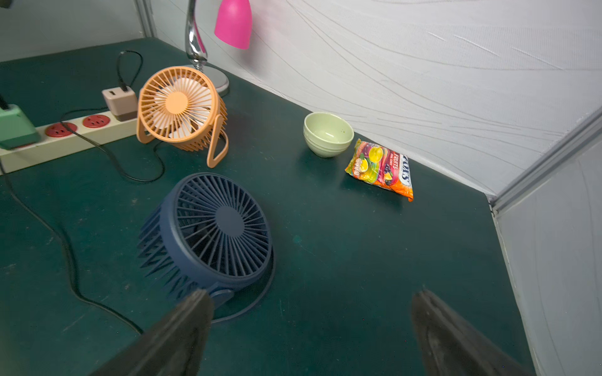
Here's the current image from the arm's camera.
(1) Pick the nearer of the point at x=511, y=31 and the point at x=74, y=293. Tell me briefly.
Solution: The point at x=74, y=293 is nearer.
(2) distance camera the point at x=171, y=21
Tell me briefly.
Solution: Somewhere near 70.9 cm.
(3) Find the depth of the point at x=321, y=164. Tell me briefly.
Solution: The camera is 49.4 cm from the point at x=321, y=164.
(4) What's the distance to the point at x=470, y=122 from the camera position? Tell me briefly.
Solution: The camera is 51.8 cm from the point at x=470, y=122.
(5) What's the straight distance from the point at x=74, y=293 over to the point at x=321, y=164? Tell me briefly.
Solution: Estimated: 42.3 cm.
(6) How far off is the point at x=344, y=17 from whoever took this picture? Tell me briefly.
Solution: It's roughly 50.3 cm from the lens.
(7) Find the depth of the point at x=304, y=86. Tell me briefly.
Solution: I'd estimate 62.6 cm.
